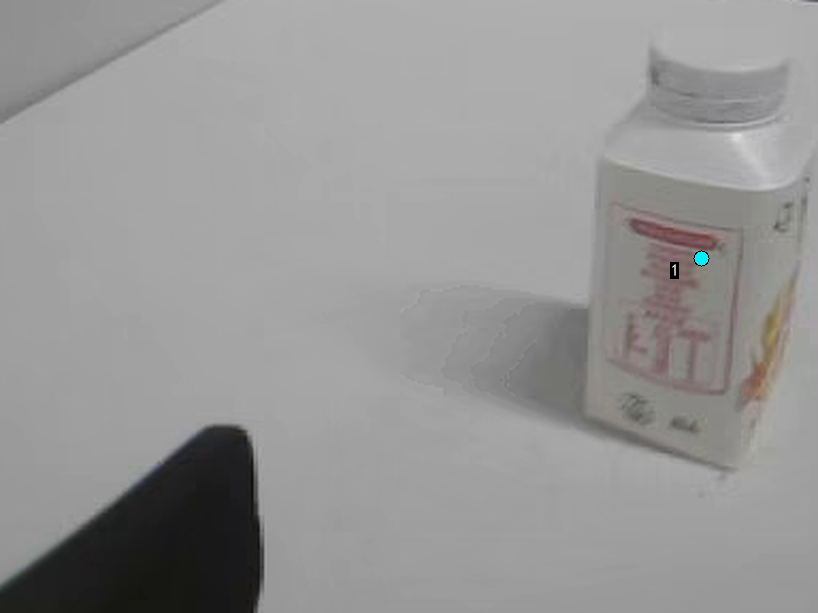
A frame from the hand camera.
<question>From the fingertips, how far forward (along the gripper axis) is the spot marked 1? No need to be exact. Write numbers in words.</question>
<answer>twenty-one centimetres</answer>
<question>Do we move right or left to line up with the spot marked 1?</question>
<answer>right</answer>
